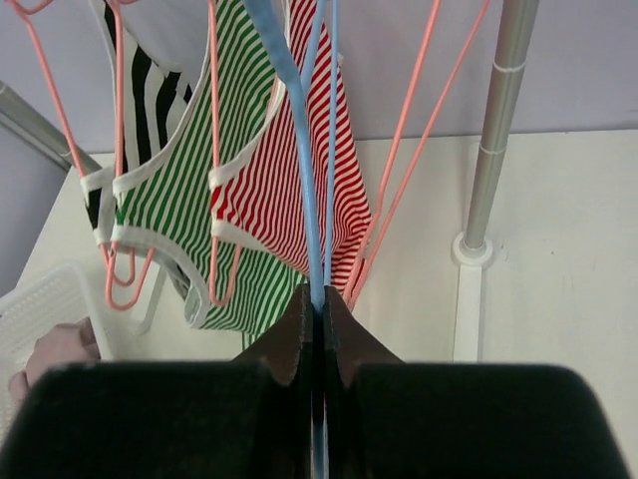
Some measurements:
Say the depth of the surface at (614, 398).
~460 mm
The surface at (64, 213) and the surface at (367, 25): which one is nearer to the camera?
The surface at (367, 25)
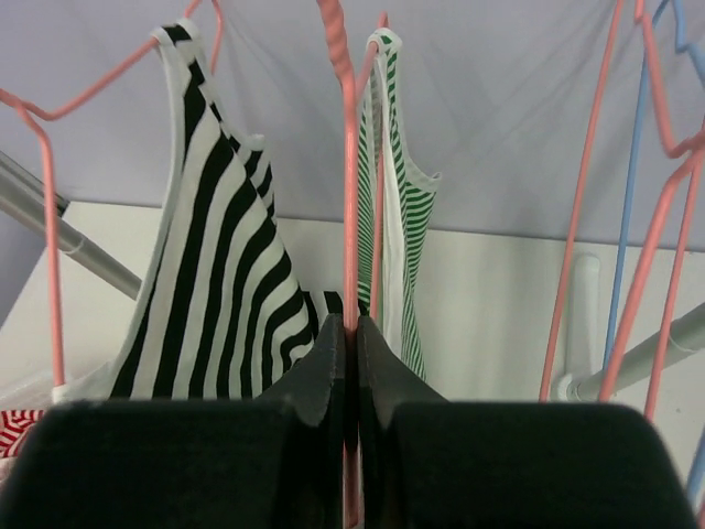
Say the depth of the surface at (110, 68).
~459 mm
The surface at (297, 267) and the surface at (137, 54): which one is nearer to the camera?
The surface at (137, 54)
